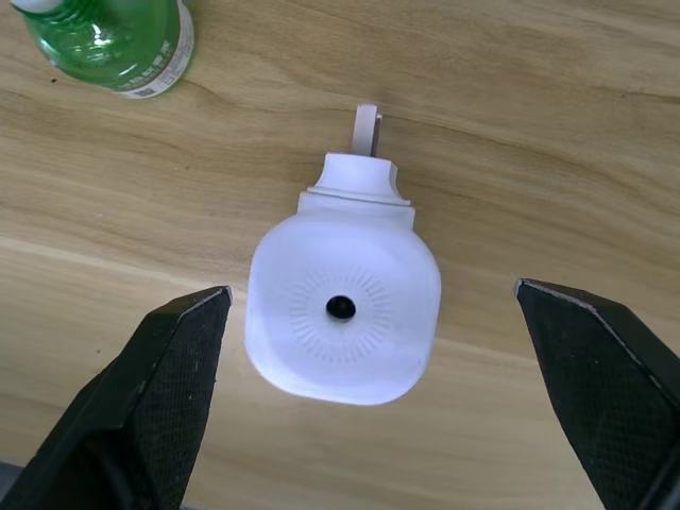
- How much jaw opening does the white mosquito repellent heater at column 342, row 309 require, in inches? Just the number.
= 1.8
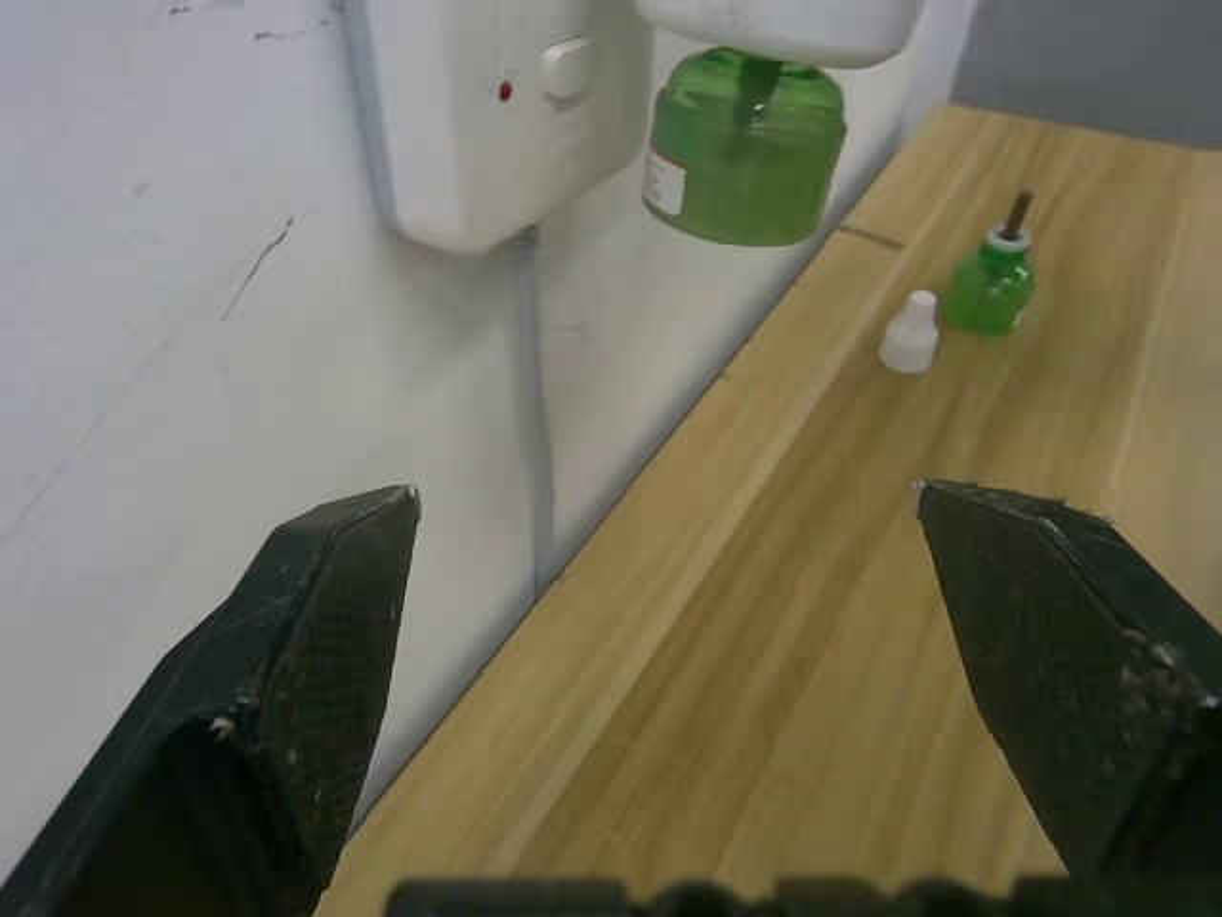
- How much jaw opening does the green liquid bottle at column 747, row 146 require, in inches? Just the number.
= 1.7
